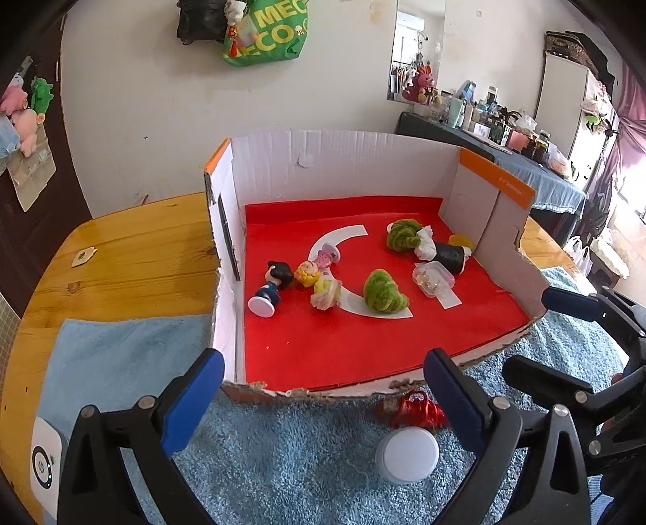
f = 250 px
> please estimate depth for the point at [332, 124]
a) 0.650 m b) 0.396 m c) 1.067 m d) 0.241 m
c)
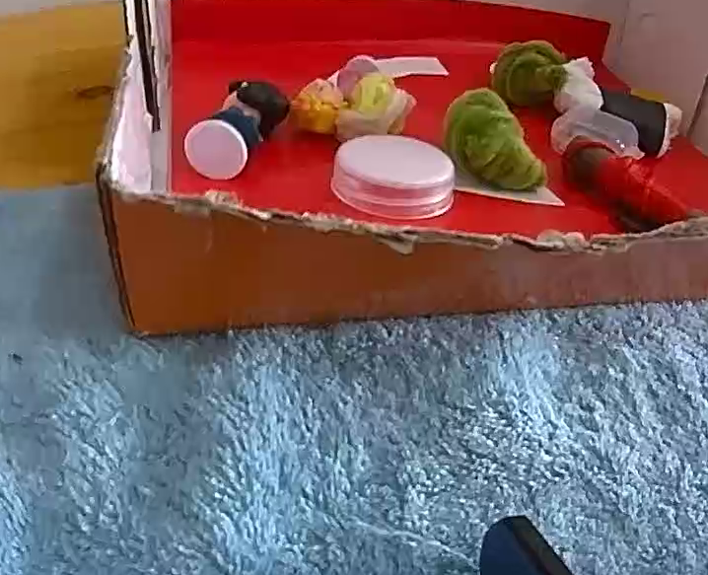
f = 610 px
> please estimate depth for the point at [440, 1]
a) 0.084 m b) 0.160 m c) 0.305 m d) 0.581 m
c)
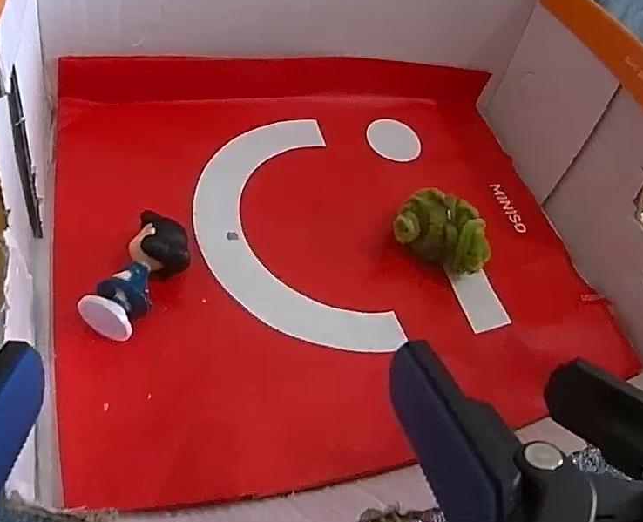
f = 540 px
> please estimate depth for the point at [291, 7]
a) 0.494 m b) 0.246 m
b)
